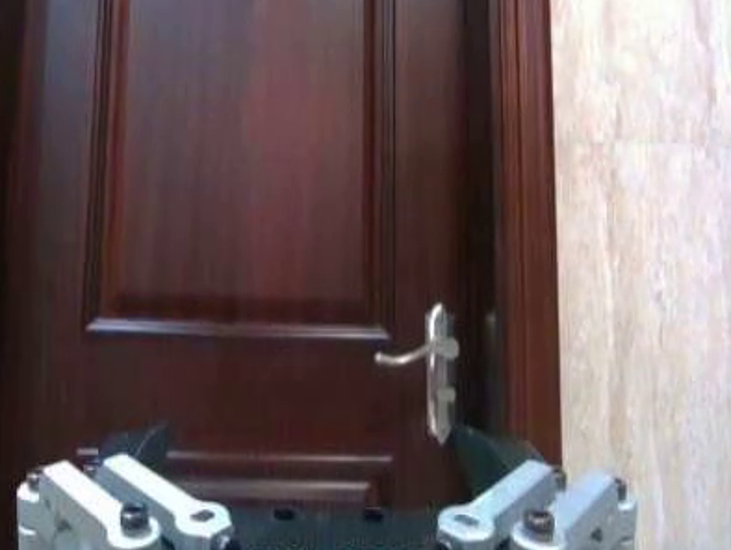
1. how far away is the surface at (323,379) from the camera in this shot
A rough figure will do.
The camera is 35 inches from the surface at (323,379).
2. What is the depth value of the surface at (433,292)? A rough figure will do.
Approximately 36 inches.
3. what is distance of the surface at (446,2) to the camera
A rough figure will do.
37 inches from the camera.
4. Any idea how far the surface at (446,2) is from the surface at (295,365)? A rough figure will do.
Roughly 19 inches in a straight line.
